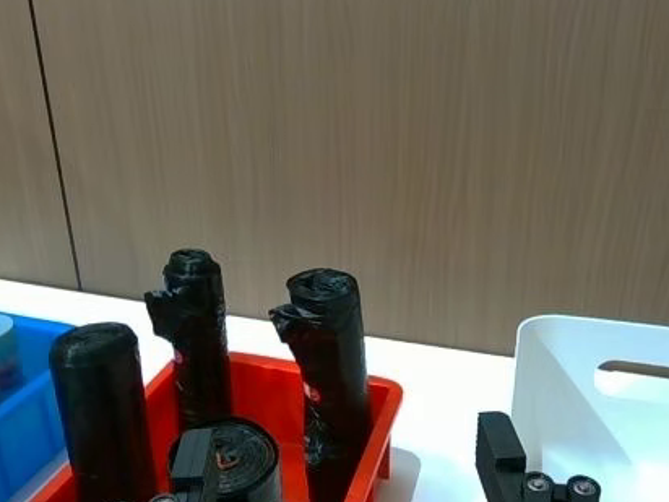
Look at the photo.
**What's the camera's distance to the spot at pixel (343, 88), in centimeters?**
The spot at pixel (343, 88) appears at a camera distance of 57.8 centimeters.

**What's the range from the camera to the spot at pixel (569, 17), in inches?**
The spot at pixel (569, 17) sits 19.8 inches from the camera.

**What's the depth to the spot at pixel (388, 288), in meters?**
The distance between the lens and the spot at pixel (388, 288) is 0.640 meters.

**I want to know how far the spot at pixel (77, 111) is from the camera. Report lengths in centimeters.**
The estimated depth of the spot at pixel (77, 111) from the camera is 67.1 centimeters.

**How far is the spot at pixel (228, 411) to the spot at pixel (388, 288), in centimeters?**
Taking depth into account, the spot at pixel (228, 411) and the spot at pixel (388, 288) are 22.7 centimeters apart.

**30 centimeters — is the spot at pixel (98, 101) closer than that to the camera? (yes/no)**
no

